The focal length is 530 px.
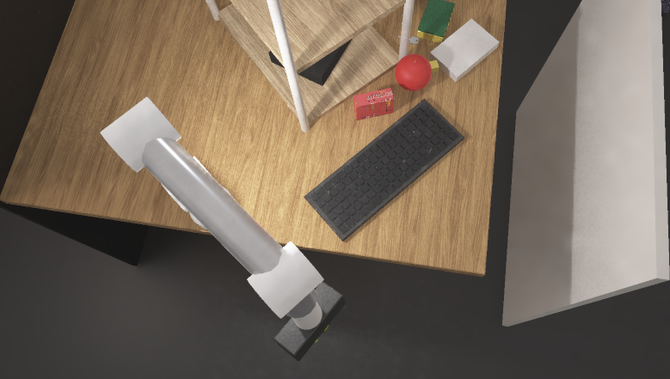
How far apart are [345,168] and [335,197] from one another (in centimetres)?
6.8

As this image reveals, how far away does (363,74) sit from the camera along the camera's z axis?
4.080 feet

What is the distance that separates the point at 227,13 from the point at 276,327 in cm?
105.9

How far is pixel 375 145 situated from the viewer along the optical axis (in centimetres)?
118.4

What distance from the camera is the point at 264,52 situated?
127.7 centimetres

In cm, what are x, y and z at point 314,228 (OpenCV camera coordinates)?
(-4.4, 8.3, 114.9)

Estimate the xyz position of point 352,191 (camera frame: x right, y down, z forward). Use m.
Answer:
(0.037, 0.004, 1.153)

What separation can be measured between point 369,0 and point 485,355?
1267mm

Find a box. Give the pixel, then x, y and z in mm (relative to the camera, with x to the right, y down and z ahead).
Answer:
[373, 104], at (85, -186, 1164)

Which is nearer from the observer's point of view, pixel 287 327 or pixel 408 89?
pixel 287 327

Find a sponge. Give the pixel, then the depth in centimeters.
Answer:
(435, 20), 126.2 centimeters

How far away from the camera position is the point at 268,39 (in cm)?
102.0

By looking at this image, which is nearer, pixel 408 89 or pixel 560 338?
pixel 408 89

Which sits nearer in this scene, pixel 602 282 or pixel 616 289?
pixel 616 289

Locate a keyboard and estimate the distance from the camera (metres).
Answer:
[383,169], 1.165 metres

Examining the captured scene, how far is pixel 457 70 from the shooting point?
122.3 cm

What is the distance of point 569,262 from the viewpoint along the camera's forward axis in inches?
49.12

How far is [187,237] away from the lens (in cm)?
197.1

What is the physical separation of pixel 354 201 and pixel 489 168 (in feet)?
1.010

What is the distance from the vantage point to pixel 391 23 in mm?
1302
